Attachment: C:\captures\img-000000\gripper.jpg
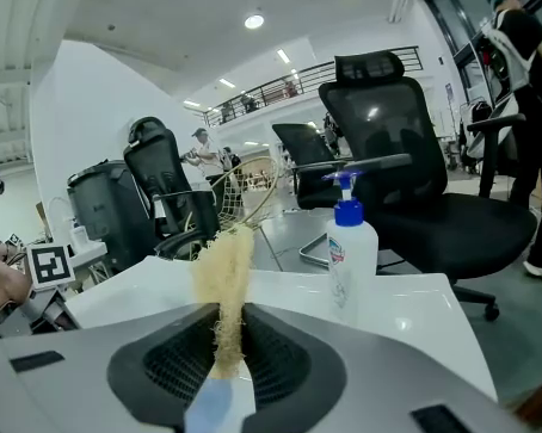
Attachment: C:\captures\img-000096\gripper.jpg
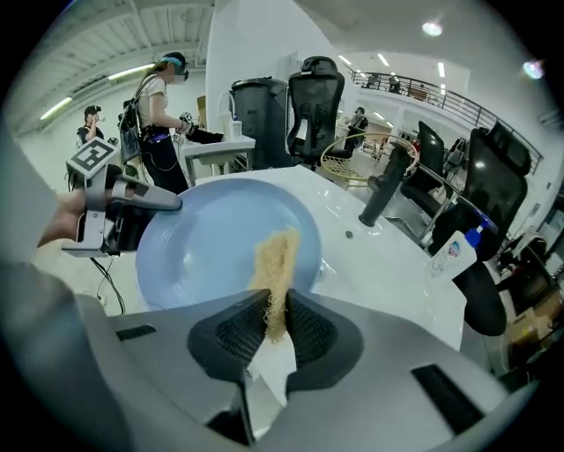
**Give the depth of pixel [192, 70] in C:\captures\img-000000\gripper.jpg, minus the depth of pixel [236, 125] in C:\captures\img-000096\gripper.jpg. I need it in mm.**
4070

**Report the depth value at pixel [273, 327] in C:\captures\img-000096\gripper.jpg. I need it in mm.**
95

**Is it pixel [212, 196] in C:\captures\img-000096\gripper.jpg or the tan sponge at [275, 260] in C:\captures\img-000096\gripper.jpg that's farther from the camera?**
pixel [212, 196] in C:\captures\img-000096\gripper.jpg

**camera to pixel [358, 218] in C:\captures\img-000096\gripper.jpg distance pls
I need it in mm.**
311

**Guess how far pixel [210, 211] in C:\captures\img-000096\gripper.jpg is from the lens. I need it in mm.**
222

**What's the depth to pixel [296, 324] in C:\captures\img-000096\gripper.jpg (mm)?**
86

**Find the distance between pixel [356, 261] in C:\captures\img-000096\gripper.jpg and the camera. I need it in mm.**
234

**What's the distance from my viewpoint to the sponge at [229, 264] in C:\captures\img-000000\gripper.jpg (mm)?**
110

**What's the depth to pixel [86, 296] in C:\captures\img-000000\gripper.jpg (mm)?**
279

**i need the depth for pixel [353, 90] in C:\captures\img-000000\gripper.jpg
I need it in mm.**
713

